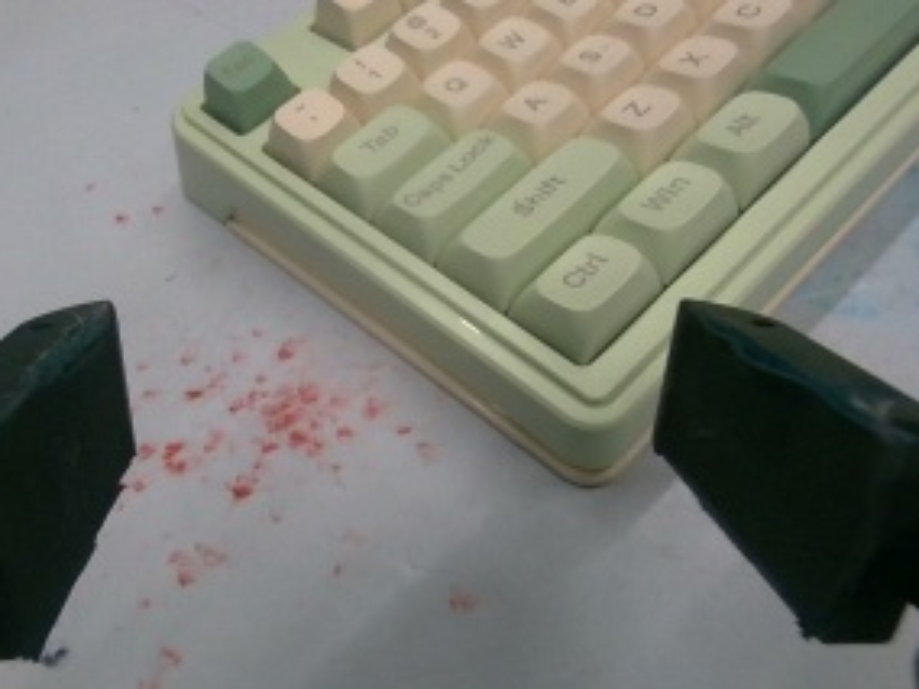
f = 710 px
Operator: Which way, left or right in the image, would the green space bar be shoved if the Ctrl key at (593, 289) were pushed straight into it?
a. right
b. left
Robot: a
Operator: Of the two upright gridlines in a rule-of-thirds overlay, which one, right or left, is more distant from the green space bar?
a. right
b. left
Robot: b
Operator: Calling sorted(objects, key=lambda o: o.y) on pixel coordinates with y pointing down, which is last, the Ctrl key at (593, 289) or the green space bar?
a. the green space bar
b. the Ctrl key
Robot: b
